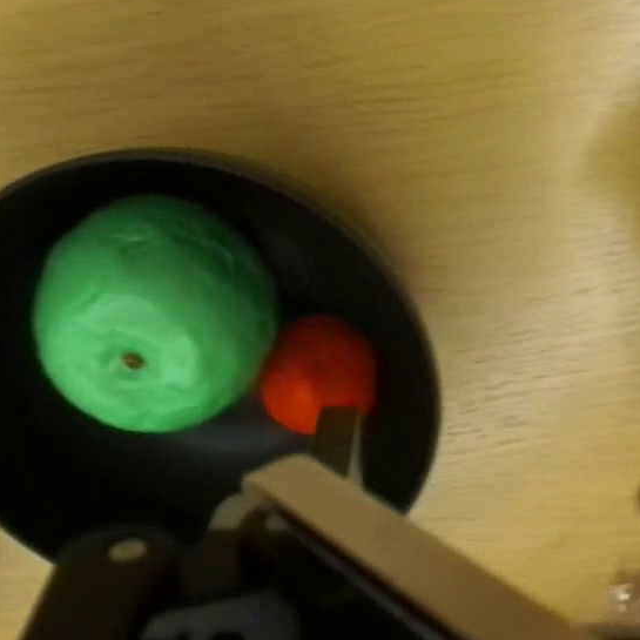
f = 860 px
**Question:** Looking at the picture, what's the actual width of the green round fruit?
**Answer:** 7.5 cm

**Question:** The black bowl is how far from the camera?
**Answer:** 34.6 cm

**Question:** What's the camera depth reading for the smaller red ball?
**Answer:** 29.7 cm

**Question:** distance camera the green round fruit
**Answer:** 26.3 cm

